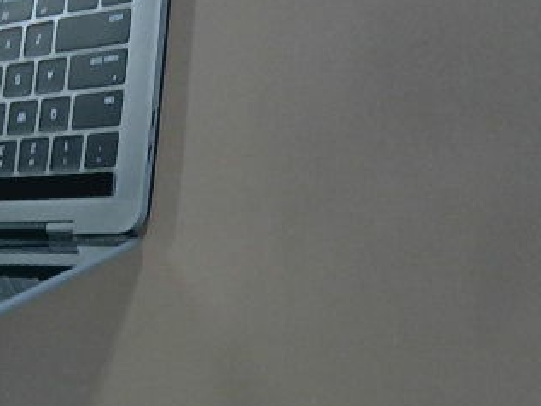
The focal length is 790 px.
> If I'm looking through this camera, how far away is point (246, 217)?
30.6 cm.
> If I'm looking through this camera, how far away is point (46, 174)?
34.4 cm.
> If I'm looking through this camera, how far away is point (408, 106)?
28.9 cm.
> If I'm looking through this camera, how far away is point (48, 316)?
33.6 cm.
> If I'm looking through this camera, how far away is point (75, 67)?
34.8 cm.
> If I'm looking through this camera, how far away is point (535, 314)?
25.5 cm.
